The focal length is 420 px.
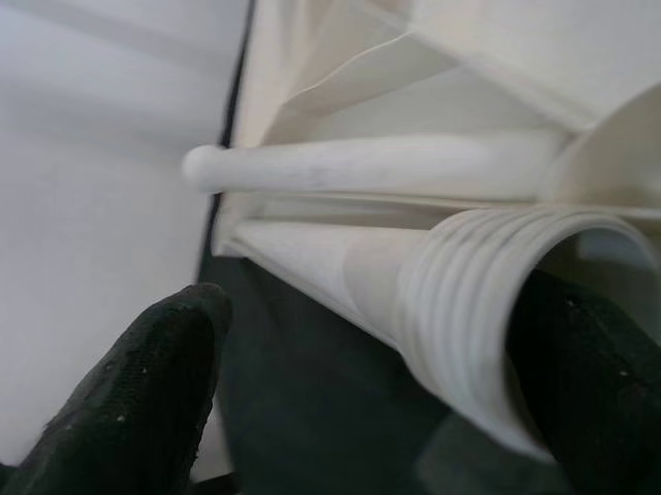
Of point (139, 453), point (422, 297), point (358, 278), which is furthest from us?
point (358, 278)

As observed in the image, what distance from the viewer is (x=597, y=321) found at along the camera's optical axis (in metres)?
0.066

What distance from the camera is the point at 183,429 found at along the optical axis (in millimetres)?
70

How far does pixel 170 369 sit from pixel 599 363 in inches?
2.64

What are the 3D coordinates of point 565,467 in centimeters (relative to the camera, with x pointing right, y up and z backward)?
(3.9, -3.8, -7.1)

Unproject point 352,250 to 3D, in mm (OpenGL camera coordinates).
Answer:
(6, -1, -128)

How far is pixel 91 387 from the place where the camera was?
63 mm

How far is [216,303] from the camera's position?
0.299 ft

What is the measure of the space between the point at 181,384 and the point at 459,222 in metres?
0.061

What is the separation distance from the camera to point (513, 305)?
0.239 ft

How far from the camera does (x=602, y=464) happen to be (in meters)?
0.064

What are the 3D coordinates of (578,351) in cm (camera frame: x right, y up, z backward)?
(3.9, -1.6, -6.6)

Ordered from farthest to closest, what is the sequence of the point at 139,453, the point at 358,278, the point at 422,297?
the point at 358,278, the point at 422,297, the point at 139,453

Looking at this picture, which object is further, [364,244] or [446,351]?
[364,244]

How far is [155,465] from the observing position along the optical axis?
62mm

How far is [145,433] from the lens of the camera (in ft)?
0.198

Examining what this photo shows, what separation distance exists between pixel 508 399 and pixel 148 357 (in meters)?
0.063

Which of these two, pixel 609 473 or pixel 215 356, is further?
pixel 215 356

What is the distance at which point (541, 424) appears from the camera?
0.075 m

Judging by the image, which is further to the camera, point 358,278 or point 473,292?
point 358,278

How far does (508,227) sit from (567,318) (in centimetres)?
1.8
